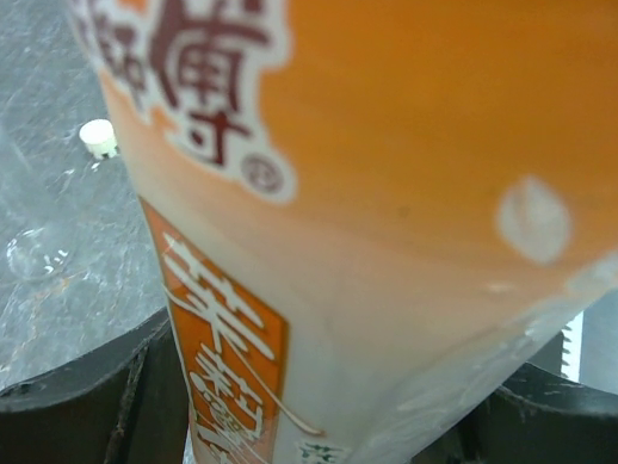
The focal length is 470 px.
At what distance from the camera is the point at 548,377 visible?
0.081 meters

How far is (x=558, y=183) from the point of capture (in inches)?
1.78

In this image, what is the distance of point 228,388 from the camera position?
0.079 metres

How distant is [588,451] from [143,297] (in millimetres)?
390

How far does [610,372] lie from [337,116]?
43.5 cm

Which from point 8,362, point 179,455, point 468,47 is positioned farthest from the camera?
point 8,362

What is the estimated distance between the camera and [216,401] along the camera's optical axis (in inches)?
3.38

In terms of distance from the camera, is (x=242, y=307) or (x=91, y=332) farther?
(x=91, y=332)

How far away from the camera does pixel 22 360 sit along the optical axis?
363mm

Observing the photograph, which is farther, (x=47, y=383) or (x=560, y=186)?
(x=47, y=383)

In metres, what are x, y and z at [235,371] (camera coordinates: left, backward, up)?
(0.012, -0.073, -0.022)

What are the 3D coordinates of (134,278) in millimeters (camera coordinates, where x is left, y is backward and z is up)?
(154, -408, -41)

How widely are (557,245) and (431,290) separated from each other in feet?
0.045

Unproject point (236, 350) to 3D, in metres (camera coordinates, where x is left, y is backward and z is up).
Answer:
(0.011, -0.069, -0.017)

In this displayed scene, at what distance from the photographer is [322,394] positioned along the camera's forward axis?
68mm

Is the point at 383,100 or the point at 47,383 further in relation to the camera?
the point at 47,383

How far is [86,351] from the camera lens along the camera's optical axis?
0.370m

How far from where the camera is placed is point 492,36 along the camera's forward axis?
1.60 inches

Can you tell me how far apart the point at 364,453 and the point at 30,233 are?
0.438 meters

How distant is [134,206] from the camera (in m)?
0.450

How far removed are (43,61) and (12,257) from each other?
0.925 feet

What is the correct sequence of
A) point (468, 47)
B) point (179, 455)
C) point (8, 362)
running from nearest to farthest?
point (468, 47), point (179, 455), point (8, 362)

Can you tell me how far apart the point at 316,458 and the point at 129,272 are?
0.363m
